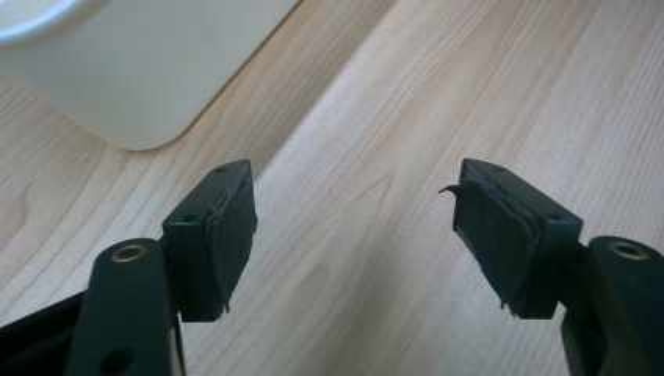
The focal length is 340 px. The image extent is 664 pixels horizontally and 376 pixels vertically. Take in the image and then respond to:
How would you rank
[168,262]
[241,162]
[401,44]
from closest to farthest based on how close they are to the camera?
[168,262]
[241,162]
[401,44]

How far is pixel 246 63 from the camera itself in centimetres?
17.3

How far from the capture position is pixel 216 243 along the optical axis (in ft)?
0.242

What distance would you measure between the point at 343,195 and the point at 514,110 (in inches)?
3.59

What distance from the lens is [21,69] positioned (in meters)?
0.091

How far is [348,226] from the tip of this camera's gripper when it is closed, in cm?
3.1

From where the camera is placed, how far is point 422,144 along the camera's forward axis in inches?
6.10

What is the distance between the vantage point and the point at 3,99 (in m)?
0.170

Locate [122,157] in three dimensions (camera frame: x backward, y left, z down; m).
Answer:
(-0.157, 0.097, -0.014)

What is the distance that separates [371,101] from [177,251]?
0.393ft

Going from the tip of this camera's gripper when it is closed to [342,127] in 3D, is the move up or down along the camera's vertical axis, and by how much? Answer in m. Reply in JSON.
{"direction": "up", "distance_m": 0.036}

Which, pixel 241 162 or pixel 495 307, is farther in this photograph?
pixel 495 307

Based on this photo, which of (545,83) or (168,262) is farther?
(545,83)

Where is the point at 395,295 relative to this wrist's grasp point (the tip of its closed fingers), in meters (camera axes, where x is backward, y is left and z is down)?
(-0.019, -0.015, 0.034)

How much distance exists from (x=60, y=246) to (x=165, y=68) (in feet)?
0.294

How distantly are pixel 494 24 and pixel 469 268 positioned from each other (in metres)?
0.130

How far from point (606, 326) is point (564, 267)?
1.8 cm

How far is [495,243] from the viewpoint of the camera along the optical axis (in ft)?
0.275

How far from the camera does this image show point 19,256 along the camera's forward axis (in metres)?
0.142

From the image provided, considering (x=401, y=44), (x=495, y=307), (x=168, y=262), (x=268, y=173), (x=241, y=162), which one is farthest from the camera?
(x=401, y=44)

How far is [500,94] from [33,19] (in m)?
0.174

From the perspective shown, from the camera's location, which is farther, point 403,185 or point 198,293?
point 403,185

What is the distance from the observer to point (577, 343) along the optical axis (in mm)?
64

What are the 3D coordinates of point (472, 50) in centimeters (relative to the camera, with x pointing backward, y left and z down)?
(-17.3, -7.1, -7.0)

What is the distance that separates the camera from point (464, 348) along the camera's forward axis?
0.413 ft

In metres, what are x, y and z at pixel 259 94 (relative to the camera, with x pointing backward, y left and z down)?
(-0.167, 0.036, -0.046)

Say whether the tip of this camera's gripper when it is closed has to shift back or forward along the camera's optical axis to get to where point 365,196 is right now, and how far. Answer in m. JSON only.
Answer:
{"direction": "forward", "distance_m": 0.034}
